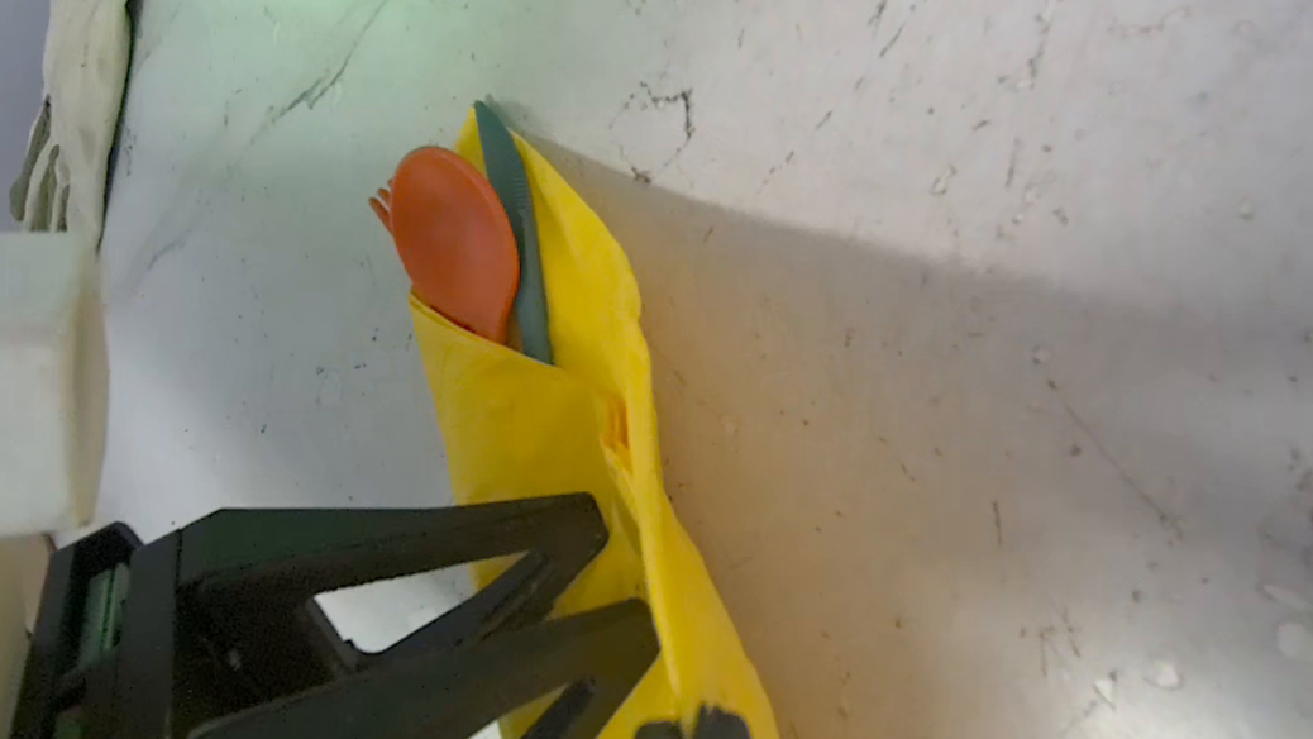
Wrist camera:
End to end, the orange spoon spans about 5 cm.
